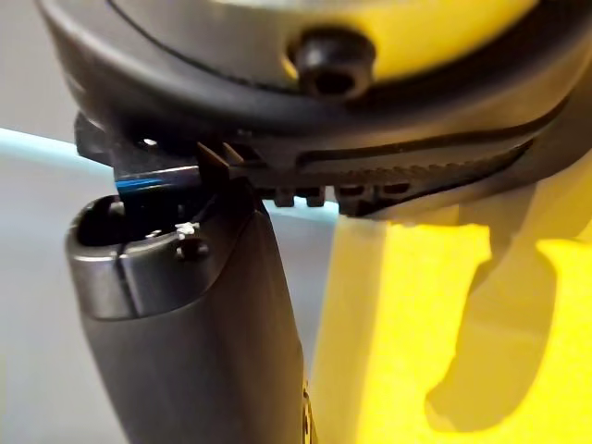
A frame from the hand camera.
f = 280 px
Q1. which of the spot at (286, 320) and the spot at (456, 203) does the camera see from farther away
A1. spot at (456, 203)

Q2. which of the spot at (529, 292) and the spot at (368, 237) does the camera see from farther away
A2. spot at (368, 237)

Q3. which of the spot at (474, 380) and the spot at (172, 36) does the camera see from farther away
A3. spot at (474, 380)

